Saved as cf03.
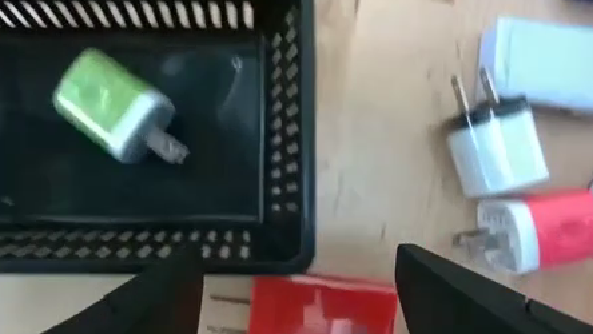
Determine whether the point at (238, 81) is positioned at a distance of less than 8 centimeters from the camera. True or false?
false
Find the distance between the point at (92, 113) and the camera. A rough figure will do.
16 centimeters
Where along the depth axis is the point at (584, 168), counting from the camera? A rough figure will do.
20 centimeters
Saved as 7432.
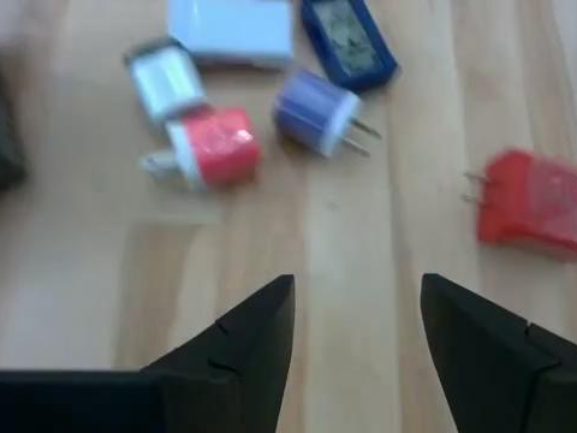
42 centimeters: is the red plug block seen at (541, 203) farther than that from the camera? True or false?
false
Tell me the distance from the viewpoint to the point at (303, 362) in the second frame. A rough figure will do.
18 centimeters
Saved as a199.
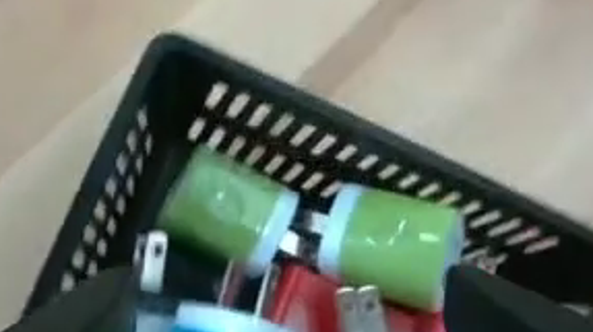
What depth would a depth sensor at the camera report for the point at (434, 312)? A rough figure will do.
20 centimeters
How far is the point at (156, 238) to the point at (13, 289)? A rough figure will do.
5 centimeters
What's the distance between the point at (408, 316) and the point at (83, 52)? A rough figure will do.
13 centimeters
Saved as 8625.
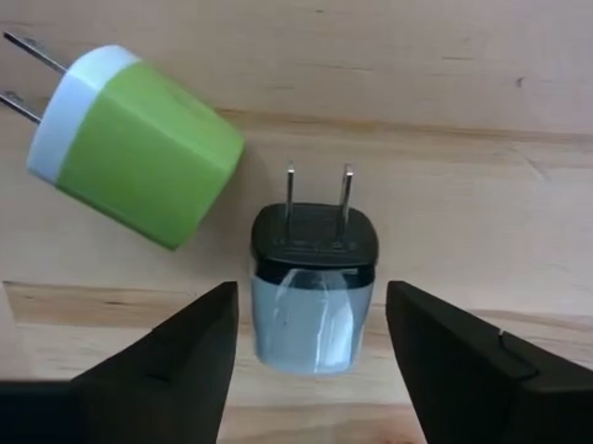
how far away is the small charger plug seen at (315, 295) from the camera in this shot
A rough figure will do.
9 centimeters
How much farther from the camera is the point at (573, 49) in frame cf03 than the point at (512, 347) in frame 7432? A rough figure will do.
13 centimeters
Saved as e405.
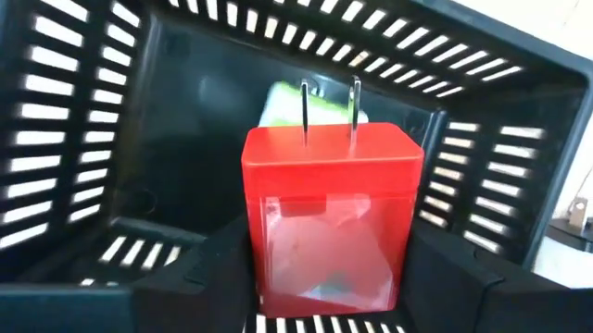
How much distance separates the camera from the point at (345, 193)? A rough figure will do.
7 centimeters
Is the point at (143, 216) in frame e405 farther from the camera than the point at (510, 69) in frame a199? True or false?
false
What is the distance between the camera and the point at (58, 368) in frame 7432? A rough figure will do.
17 centimeters
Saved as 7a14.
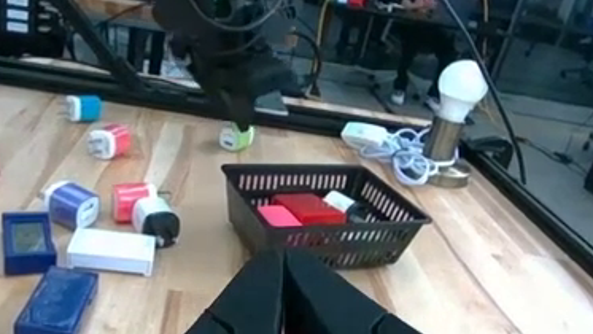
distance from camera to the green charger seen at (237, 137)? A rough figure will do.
66 centimeters
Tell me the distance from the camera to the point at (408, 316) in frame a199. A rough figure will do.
20 centimeters
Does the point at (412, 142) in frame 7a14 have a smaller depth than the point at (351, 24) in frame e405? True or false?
false
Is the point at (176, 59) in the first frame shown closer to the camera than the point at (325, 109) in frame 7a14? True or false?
true
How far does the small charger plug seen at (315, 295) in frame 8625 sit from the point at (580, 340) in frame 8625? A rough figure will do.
10 centimeters
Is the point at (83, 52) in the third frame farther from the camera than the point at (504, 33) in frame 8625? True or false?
true
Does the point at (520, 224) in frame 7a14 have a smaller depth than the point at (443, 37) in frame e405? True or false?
false
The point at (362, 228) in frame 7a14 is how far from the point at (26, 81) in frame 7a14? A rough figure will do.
54 centimeters
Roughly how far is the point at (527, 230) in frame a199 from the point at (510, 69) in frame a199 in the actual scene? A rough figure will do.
9 centimeters
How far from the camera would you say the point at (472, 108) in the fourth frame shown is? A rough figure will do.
10 centimeters
